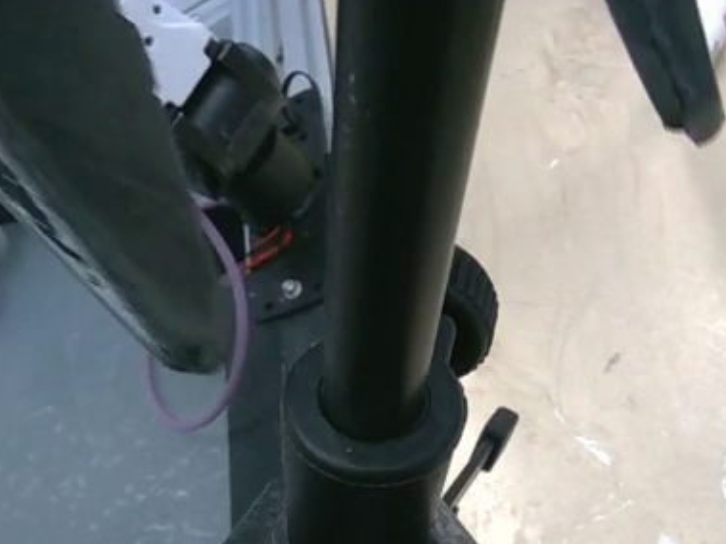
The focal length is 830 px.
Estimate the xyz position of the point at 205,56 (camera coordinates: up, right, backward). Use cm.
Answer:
(12.9, -9.5, -51.9)

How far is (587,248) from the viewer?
49.9 centimetres

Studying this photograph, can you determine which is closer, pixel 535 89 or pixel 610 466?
pixel 610 466

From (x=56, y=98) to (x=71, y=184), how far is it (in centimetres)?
1.3

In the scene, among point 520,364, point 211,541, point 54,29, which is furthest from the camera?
point 211,541

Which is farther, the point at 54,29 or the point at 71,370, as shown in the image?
the point at 71,370

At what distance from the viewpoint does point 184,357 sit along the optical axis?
0.361 feet

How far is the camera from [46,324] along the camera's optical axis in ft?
2.344

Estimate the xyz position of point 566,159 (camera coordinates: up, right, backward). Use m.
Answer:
(0.070, 0.129, -0.538)

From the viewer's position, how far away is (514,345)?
19.29 inches

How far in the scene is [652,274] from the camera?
46.9 cm

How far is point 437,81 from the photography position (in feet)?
0.183

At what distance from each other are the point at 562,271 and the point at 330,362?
0.437 m

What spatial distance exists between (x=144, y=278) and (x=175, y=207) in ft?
0.058

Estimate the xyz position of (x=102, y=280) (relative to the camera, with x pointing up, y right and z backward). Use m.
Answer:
(-0.001, -0.032, -0.104)

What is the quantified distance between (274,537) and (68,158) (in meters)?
0.054

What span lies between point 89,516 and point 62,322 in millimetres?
189

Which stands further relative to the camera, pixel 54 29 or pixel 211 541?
pixel 211 541

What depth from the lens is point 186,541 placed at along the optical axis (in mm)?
531

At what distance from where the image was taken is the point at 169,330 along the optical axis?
108 mm

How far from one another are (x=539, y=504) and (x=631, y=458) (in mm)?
54

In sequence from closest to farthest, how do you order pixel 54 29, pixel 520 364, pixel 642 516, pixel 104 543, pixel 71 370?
pixel 54 29 → pixel 642 516 → pixel 520 364 → pixel 104 543 → pixel 71 370

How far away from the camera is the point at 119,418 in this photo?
616mm
